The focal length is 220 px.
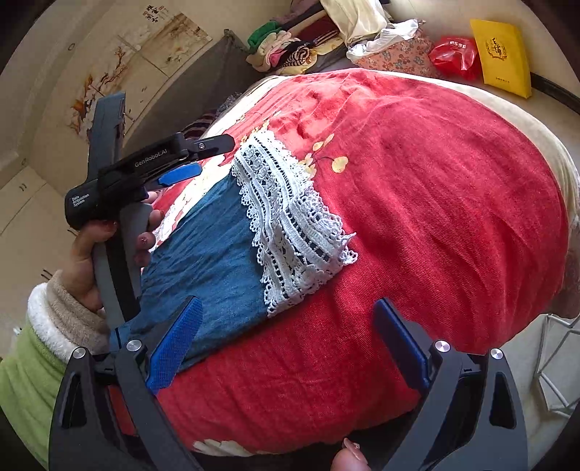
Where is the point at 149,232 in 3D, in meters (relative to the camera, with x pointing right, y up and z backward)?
(-0.128, 0.005, -0.178)

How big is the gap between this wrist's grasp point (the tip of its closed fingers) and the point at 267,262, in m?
0.03

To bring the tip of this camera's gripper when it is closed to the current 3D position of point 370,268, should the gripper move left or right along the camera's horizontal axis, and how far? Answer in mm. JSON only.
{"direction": "right", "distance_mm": 45}

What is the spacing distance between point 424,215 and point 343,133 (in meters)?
0.12

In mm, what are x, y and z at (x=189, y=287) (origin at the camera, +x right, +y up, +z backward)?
(-104, -52, -214)

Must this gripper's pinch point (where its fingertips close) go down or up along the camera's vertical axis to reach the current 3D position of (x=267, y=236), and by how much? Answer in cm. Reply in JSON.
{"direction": "up", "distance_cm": 3.8}

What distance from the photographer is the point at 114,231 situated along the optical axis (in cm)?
15.0

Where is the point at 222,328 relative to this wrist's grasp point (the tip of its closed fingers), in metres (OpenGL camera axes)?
(-0.048, -0.028, -0.015)

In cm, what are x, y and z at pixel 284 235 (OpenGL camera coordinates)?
(-0.2, 0.2, -13.3)

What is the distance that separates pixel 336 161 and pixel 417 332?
0.477 feet

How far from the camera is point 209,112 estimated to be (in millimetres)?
1601

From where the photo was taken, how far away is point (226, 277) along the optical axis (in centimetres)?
18.3

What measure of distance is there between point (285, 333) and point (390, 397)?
77mm

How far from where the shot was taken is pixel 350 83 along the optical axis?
0.23 metres

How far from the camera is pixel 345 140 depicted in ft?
0.60

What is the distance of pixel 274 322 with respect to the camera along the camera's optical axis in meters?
0.14

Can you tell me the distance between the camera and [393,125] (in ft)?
0.49

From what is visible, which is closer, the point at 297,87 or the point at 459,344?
the point at 459,344

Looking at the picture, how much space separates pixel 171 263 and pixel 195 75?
6.917 feet

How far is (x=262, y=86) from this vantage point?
3.184 ft

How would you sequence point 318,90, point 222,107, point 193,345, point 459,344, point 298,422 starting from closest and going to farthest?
point 459,344, point 298,422, point 193,345, point 318,90, point 222,107

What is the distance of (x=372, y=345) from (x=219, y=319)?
0.11m

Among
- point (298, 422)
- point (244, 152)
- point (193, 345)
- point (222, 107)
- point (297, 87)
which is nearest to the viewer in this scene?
point (298, 422)

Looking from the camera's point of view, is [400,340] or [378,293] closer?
[400,340]

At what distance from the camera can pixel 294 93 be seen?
345mm

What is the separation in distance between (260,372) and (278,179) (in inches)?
6.08

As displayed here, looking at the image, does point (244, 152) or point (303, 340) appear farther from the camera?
point (244, 152)
